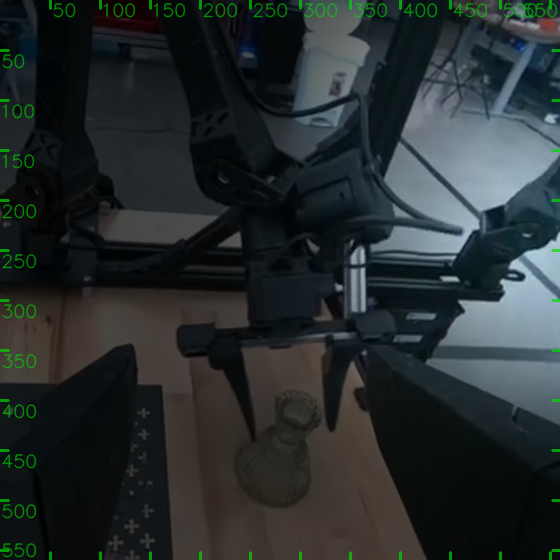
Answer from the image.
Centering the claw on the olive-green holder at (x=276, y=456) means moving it 1.8 inches to the right and 8.9 inches down.
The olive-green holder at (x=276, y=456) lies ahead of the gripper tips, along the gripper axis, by 10.1 inches.
